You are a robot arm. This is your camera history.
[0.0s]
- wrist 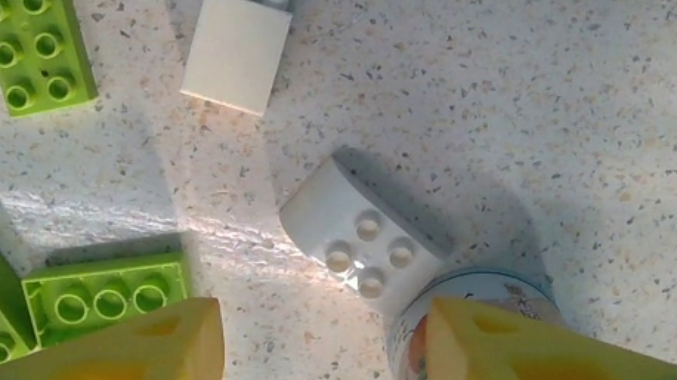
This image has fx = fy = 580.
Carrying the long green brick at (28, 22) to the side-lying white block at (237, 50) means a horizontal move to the right in the frame.
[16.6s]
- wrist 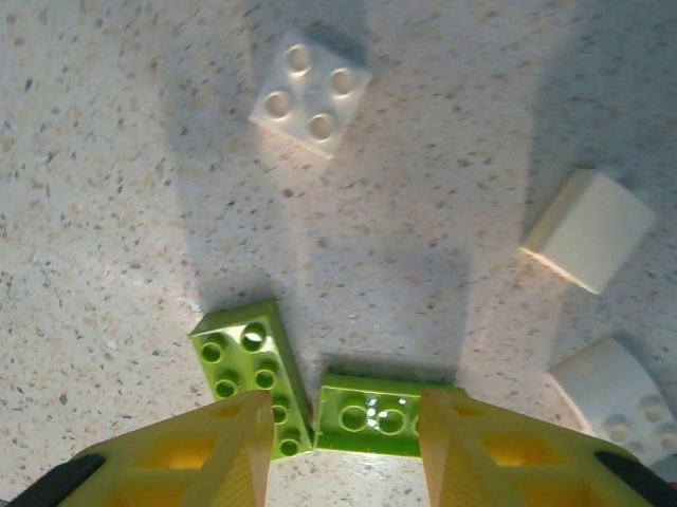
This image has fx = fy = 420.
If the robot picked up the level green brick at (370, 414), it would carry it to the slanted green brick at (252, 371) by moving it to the left in the frame.
